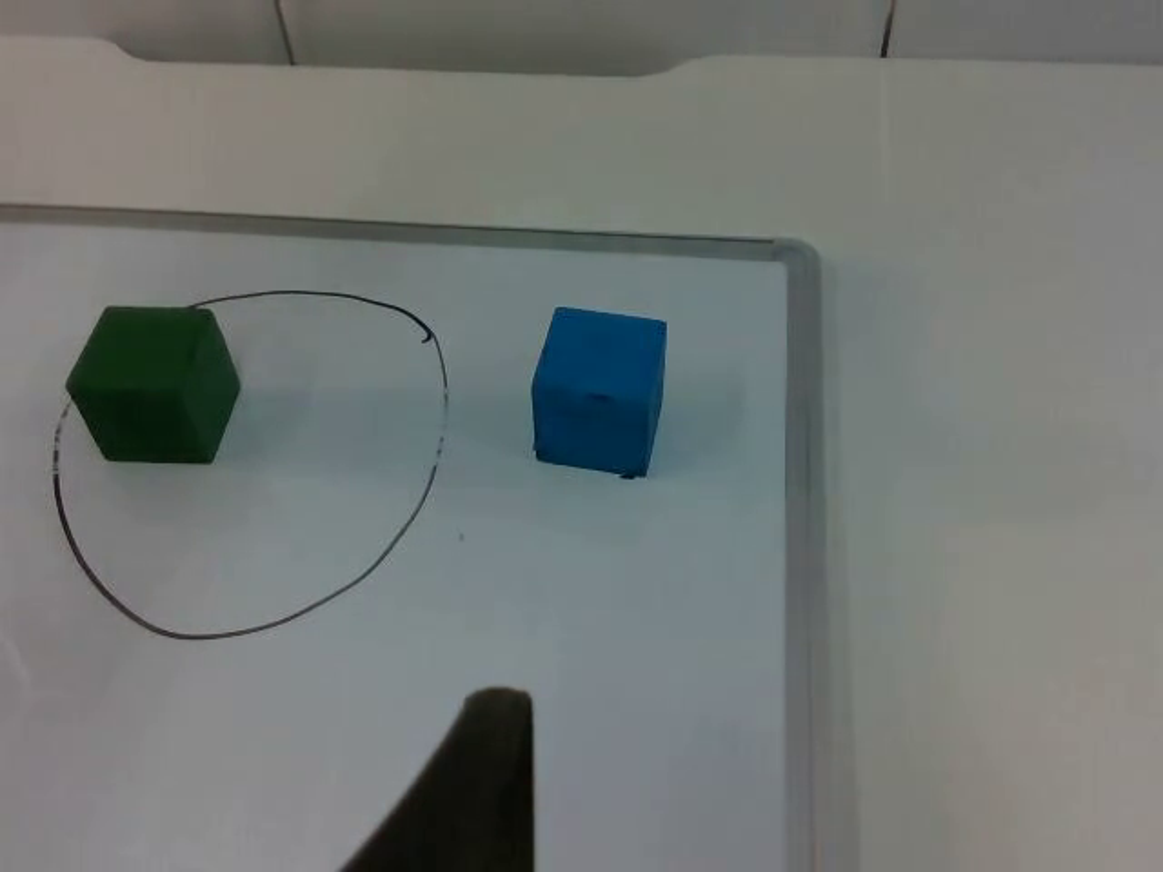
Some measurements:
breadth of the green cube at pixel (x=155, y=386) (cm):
7.6
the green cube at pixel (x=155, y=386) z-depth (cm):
45.4
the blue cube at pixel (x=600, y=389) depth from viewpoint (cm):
44.6
